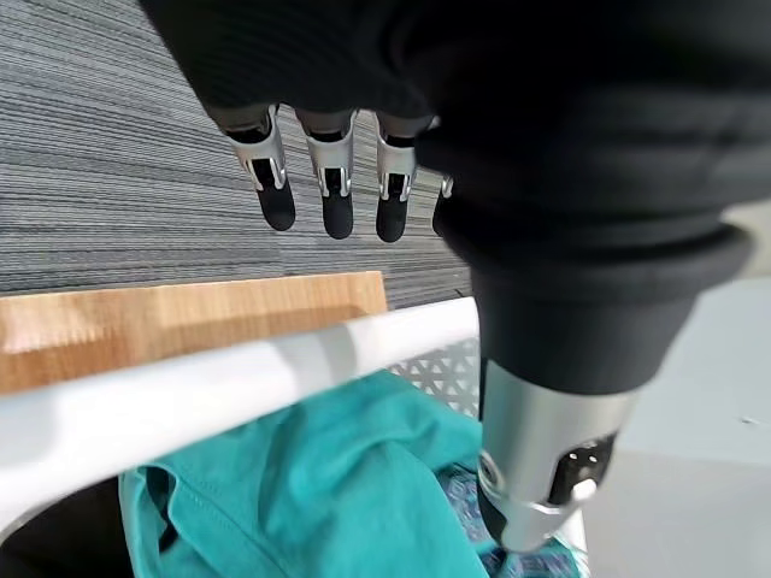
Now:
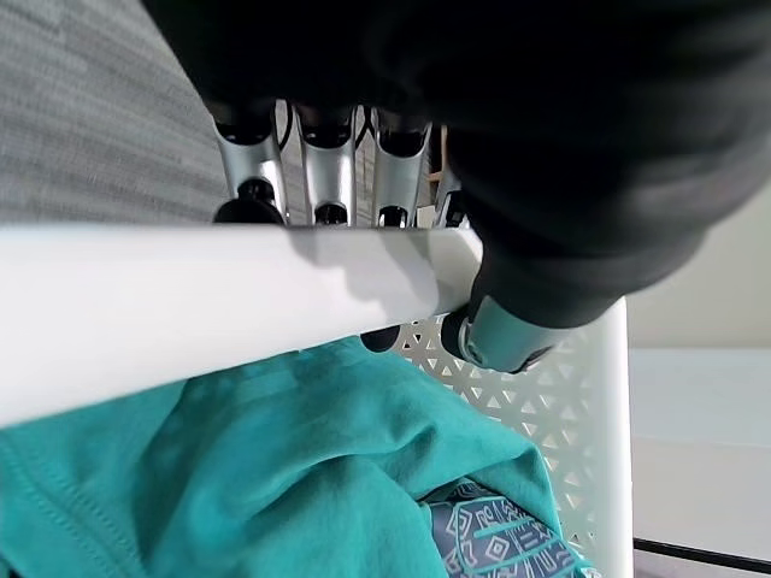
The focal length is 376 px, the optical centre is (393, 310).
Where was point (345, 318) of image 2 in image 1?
moved
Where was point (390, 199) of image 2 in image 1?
moved
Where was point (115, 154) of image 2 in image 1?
[82, 117]
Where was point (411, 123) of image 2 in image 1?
on the gripper
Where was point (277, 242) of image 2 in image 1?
moved
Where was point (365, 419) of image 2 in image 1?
moved
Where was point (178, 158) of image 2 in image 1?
[167, 111]
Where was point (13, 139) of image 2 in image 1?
out of view
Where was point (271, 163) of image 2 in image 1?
moved
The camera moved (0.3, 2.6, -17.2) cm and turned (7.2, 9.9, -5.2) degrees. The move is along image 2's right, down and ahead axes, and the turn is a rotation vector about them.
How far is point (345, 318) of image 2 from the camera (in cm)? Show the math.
Same point in image 1: it moved, so can't triangulate
Depth ≈ 9.1 cm
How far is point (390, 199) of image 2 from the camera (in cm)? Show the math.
Same point in image 1: it moved, so can't triangulate
Depth ≈ 14.2 cm
